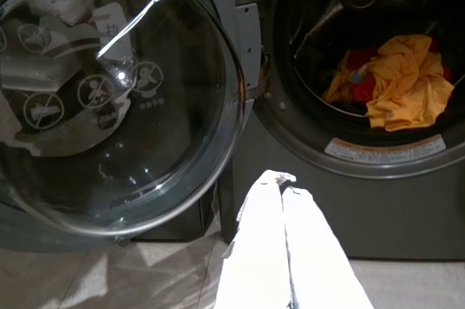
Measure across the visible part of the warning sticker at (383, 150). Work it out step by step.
Physical size ≈ 24.5 cm
Edge pixels: (324, 152), (444, 148)
Size in the image = √((444 − 324)² + (152 − 148)²) = 120 px
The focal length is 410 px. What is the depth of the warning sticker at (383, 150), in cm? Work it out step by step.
Distance from the camera = focal length × physical size ÷ size in the image = 410 × 24.5 ÷ 120 = 83.7 cm
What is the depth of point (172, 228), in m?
1.078
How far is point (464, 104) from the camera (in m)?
0.797
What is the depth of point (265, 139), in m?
0.832
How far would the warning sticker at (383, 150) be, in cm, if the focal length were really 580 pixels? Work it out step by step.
Distance from the camera = focal length × physical size ÷ size in the image = 580 × 24.5 ÷ 120 = 118.4 cm
